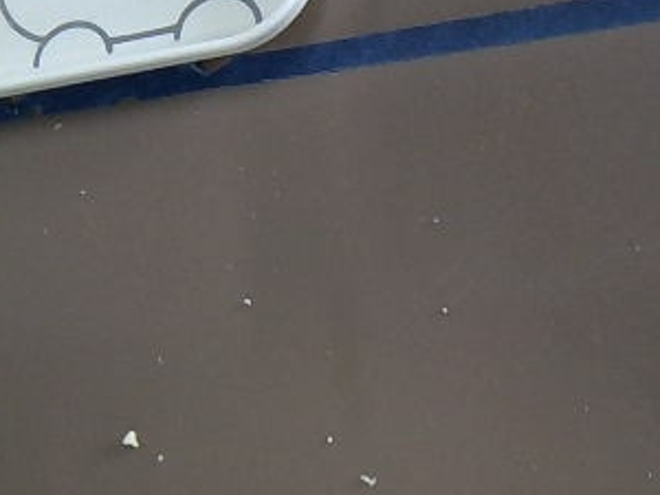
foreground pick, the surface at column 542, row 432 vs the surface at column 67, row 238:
the surface at column 542, row 432
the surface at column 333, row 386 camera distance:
32.1 cm
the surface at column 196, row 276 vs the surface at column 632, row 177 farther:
the surface at column 196, row 276
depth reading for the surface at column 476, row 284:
30.4 cm
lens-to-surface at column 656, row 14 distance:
28.8 cm
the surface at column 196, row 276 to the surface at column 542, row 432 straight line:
12.7 cm
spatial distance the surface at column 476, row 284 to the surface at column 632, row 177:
5.6 cm
